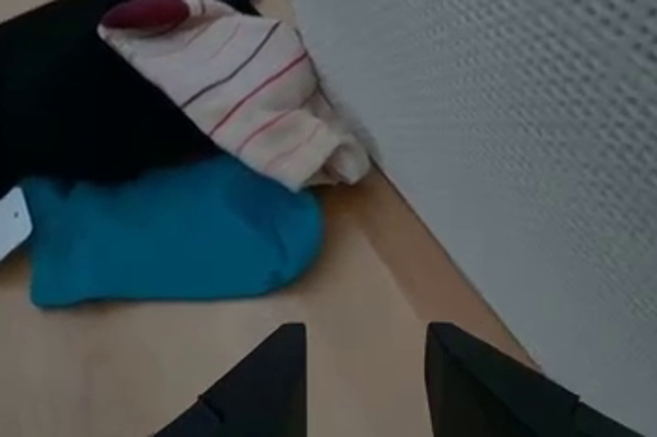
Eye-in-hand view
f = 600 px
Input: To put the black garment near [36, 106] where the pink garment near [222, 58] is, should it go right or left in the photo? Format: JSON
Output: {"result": "right"}
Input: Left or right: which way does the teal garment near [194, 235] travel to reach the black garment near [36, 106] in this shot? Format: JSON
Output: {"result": "left"}
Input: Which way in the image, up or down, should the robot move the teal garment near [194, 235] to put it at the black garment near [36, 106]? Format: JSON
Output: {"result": "up"}
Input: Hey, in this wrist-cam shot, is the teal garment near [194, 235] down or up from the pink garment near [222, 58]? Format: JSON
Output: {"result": "down"}
